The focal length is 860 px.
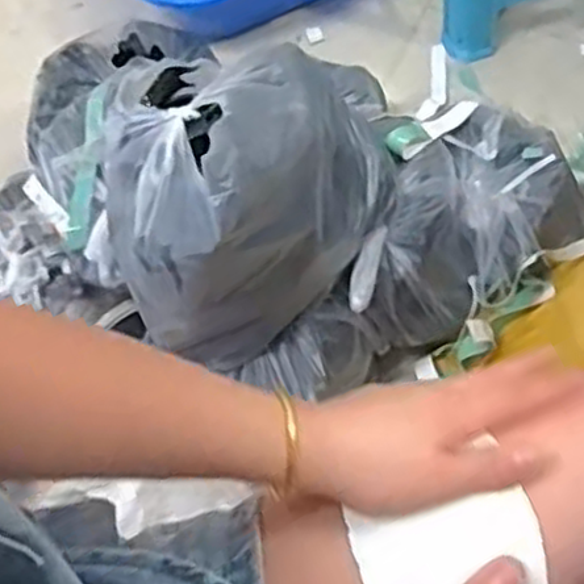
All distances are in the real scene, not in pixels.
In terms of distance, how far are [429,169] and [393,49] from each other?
0.516 metres

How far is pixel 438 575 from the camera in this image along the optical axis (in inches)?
17.55

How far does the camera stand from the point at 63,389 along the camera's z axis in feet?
1.268

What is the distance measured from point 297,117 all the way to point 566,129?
61.8cm

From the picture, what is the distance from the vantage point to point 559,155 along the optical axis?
1111 millimetres

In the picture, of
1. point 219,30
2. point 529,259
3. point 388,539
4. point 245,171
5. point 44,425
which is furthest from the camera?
point 219,30

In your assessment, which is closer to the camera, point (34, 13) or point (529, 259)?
point (529, 259)

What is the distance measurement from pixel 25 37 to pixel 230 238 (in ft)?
3.097

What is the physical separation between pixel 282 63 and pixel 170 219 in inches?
8.61

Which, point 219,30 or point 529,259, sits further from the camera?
point 219,30

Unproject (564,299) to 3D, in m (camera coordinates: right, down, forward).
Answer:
(0.345, 0.011, 1.068)

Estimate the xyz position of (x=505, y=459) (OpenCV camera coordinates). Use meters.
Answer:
(0.109, 0.084, 0.443)

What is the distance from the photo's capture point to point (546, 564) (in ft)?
1.471

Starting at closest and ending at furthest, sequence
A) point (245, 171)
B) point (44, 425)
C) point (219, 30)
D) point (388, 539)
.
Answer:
point (44, 425), point (388, 539), point (245, 171), point (219, 30)

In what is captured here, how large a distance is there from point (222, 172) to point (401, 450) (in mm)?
446

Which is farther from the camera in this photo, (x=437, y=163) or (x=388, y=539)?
(x=437, y=163)

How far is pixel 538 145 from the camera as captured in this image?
112.5cm

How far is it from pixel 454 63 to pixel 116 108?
0.616 metres

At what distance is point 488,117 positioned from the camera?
1.155 m

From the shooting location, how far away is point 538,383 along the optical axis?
48.6 cm

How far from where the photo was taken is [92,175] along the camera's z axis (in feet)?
3.668

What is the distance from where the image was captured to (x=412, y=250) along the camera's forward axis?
3.446 ft

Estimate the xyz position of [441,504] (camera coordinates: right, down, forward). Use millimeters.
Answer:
(77, 106, 453)
